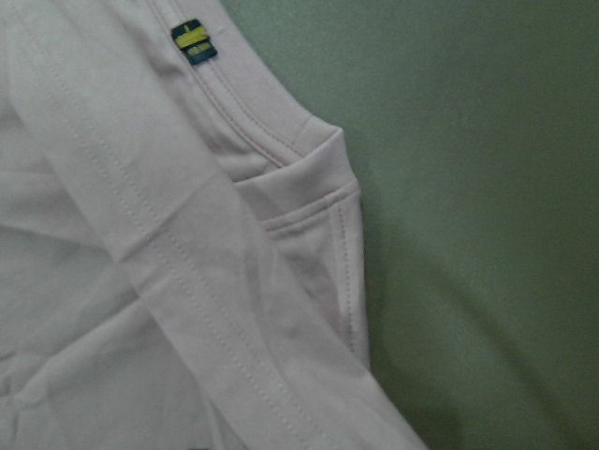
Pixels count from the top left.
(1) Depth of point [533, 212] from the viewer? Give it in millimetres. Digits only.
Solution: 160
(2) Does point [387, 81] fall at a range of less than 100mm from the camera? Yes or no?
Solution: No.
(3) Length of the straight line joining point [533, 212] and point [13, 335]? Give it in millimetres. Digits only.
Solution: 198
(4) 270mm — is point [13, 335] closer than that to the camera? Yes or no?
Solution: Yes.
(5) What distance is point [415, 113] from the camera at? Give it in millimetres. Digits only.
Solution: 163
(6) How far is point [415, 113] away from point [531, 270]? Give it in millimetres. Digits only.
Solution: 72
